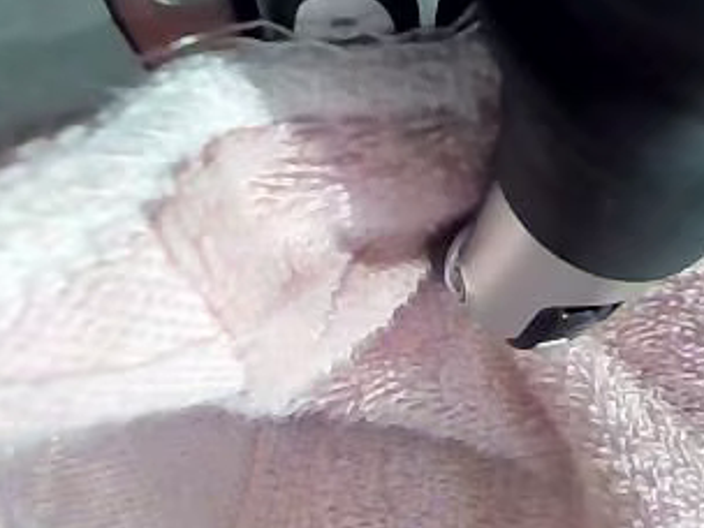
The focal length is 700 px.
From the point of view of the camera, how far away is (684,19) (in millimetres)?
45

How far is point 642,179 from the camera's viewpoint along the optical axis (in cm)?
6.4

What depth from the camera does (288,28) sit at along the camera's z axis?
11.9 centimetres

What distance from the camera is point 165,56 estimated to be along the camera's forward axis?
12.9 cm

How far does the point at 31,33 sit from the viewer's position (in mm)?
162

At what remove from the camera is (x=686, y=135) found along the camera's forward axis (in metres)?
0.056

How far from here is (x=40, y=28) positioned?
0.531 feet

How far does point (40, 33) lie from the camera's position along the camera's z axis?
0.161m

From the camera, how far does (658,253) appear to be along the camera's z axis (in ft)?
0.246
